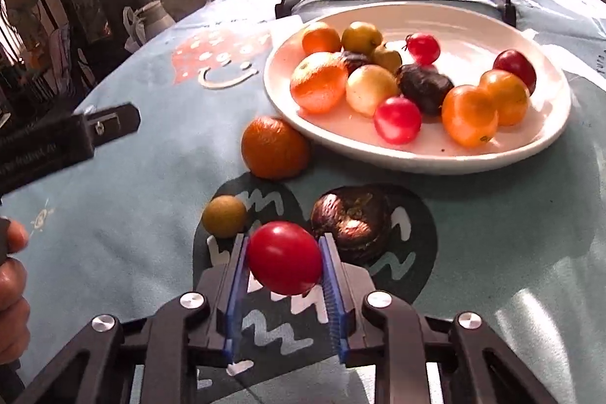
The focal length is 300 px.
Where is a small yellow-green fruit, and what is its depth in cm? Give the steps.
Location: (223, 215)
Opposite edges: (207, 203), (245, 231)
Size in the image = √((245 - 207)² + (231 - 203)²) = 47 px
True size ≈ 2.8 cm
Distance from the camera = focal length · true size / size in the image = 300 · 2.8 / 47 = 17.9 cm
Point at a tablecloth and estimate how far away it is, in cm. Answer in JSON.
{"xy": [536, 264], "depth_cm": 11.3}
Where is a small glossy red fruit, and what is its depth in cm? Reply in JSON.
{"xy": [285, 256], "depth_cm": 10.8}
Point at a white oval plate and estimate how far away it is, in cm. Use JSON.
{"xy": [462, 160], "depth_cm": 12.9}
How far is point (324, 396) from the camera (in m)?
0.108
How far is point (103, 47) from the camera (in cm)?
142.4
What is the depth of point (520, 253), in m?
0.121
